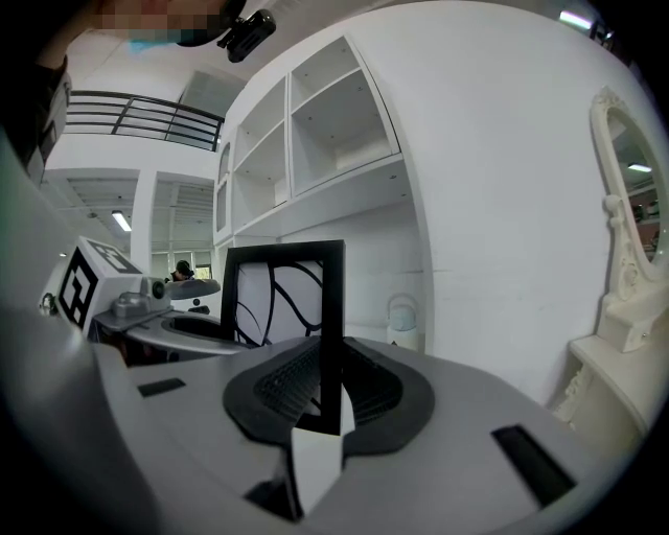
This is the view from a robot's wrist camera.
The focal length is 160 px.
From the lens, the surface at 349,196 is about 39.3 centimeters away.
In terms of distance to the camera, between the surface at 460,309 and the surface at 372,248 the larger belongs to the surface at 372,248.
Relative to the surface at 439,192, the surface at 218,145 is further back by 149.2 centimeters.
